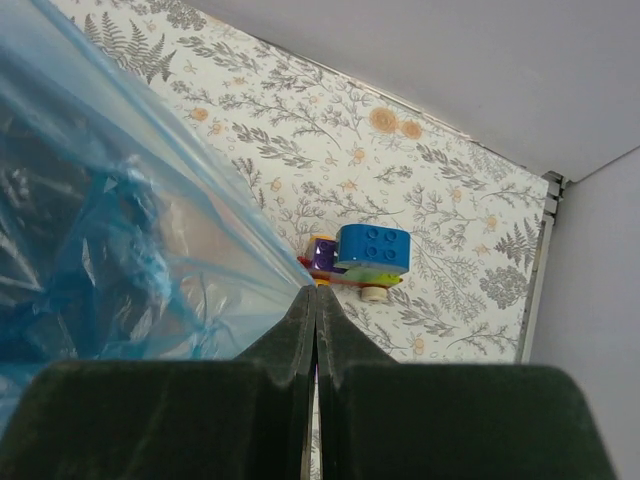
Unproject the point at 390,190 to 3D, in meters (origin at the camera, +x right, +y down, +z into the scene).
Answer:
(0.088, -0.068, 0.493)

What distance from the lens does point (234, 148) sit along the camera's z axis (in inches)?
18.29

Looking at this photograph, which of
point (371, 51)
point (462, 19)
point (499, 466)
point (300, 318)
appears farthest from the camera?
point (371, 51)

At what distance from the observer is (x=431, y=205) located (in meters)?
0.500

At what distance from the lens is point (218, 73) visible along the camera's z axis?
0.489 meters

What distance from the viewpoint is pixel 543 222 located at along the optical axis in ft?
1.804

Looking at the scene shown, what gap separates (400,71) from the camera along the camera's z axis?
1.689 feet

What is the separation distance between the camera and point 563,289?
49.5 centimetres

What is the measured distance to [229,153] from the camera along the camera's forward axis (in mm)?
461

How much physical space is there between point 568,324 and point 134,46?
2.049 feet

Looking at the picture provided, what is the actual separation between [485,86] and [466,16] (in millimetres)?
96

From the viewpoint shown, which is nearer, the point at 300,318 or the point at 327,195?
the point at 300,318

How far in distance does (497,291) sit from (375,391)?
1.647ft

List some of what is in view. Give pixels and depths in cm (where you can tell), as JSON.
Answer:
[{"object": "multicoloured toy-brick car", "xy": [363, 260], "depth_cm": 32.4}, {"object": "film", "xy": [120, 241]}]

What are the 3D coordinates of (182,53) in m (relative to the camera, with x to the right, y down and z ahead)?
(-0.172, -0.239, 0.487)

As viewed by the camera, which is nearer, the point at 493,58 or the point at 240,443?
the point at 240,443

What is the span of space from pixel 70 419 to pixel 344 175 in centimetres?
46.7

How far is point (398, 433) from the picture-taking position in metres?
0.030
